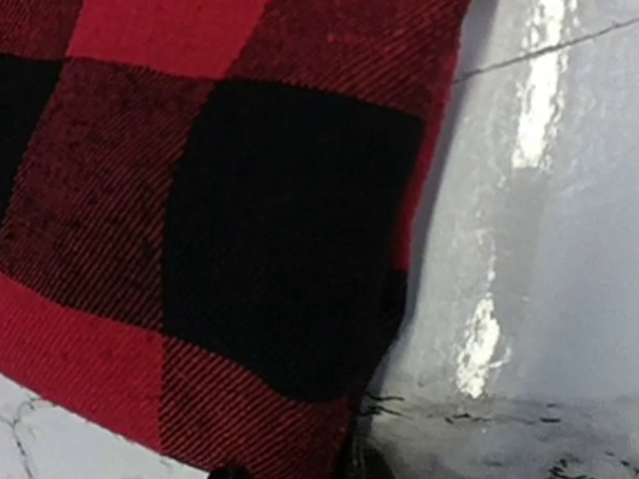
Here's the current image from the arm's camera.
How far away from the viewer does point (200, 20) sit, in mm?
Roughly 86 millimetres
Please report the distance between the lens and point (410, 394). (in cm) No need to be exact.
Roughly 10 centimetres
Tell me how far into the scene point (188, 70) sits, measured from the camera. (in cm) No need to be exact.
Roughly 9 centimetres
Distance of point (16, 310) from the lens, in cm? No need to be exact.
Roughly 10 centimetres
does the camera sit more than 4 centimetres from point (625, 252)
Yes
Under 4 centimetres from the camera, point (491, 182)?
No
